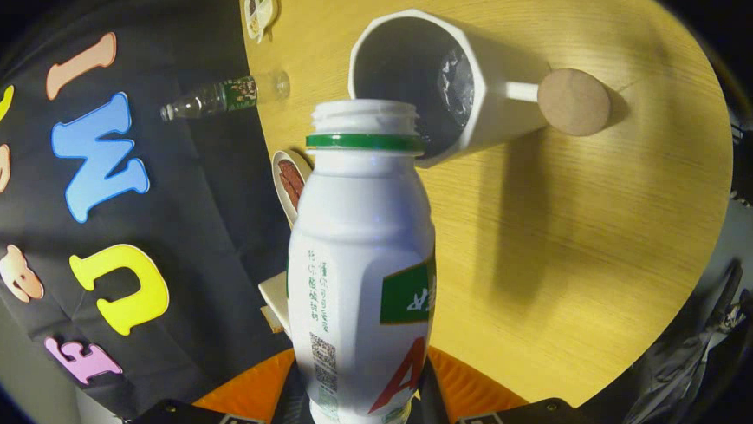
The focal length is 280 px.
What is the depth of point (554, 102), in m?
0.067
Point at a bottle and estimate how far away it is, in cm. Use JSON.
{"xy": [363, 230], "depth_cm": 8.1}
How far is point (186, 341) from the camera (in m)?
0.719
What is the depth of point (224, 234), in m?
0.725
